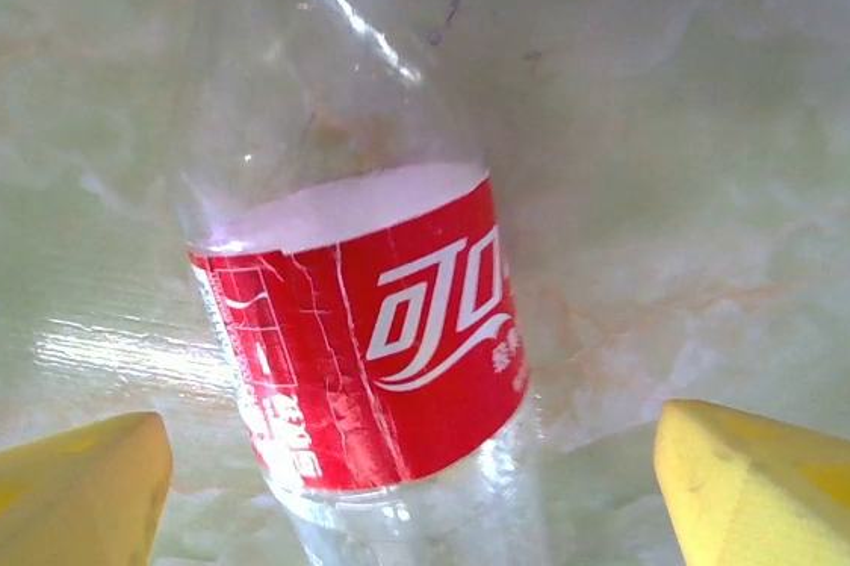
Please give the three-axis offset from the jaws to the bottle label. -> Left: 0.7 centimetres, up: 0.0 centimetres and forward: 2.0 centimetres.
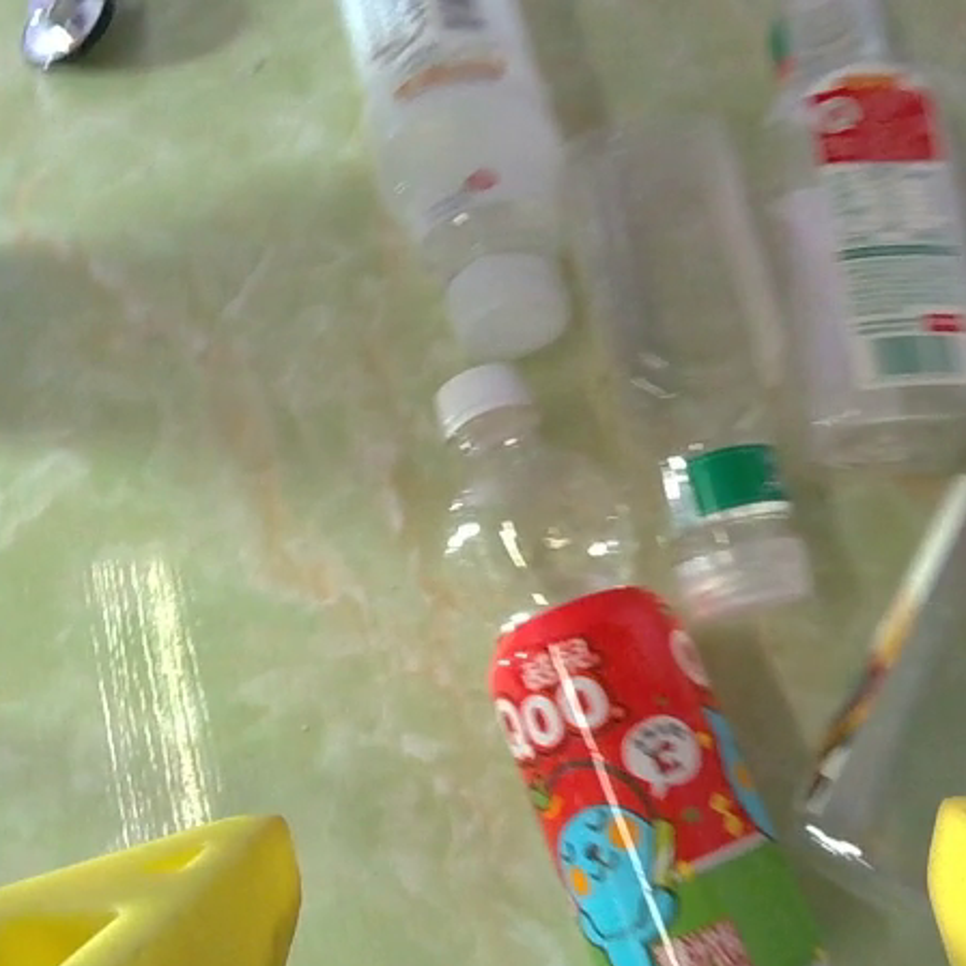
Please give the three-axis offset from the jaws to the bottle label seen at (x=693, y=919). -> Right: 2.2 centimetres, down: 10.5 centimetres and forward: 7.7 centimetres.
